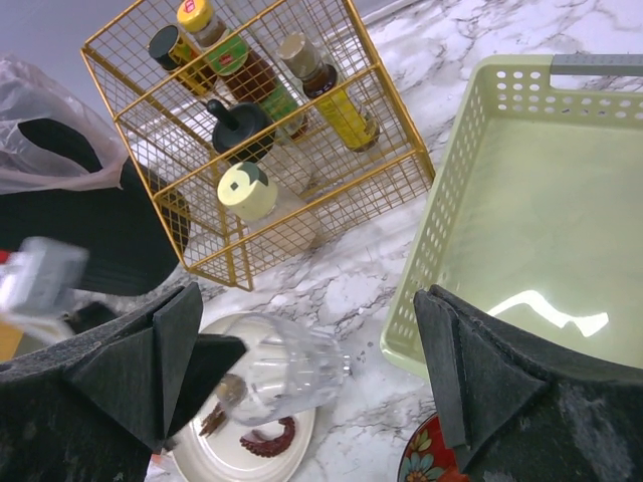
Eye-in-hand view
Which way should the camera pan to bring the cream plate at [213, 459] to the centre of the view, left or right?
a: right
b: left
b
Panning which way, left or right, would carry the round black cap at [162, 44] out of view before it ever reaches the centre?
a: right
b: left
a
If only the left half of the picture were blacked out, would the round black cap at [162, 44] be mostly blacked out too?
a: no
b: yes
b
